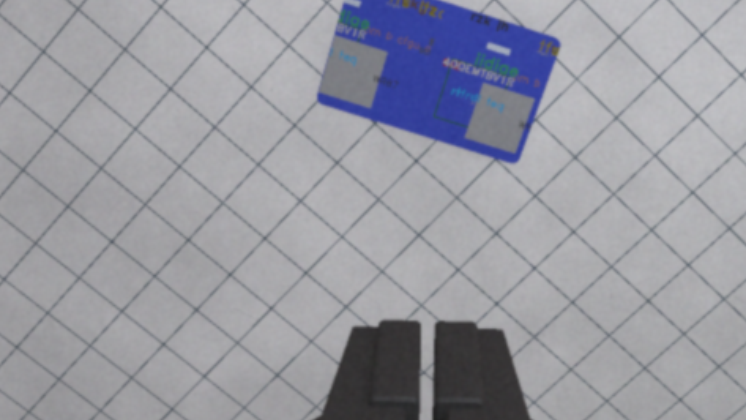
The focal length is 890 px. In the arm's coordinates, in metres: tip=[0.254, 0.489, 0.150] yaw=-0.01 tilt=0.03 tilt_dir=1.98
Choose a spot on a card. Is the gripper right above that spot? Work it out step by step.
Card: at (436, 68)
Where the gripper would land: (438, 91)
Gap right in the image ≈ -0.001 m
Gap up in the image ≈ 0.009 m
Image right, in the arm's axes = (cos(yaw), sin(yaw)) = (cos(-0.01), sin(-0.01)) = (1.000, -0.010)
Image up, in the arm's axes = (-sin(yaw), cos(yaw)) = (0.010, 1.000)
Move = gap right · image right + gap up · image up = -0.001 · (1.000, -0.010) + 0.009 · (0.010, 1.000) = (-0.001, 0.009) m
Target = tip + move = (0.254, 0.489) + (-0.001, 0.009) = (0.253, 0.498) m
Distance to move = √((-0.001)² + 0.009²) = 0.009 m
Lined up (within 0.02 m)? 0.009 < 0.02, so yes
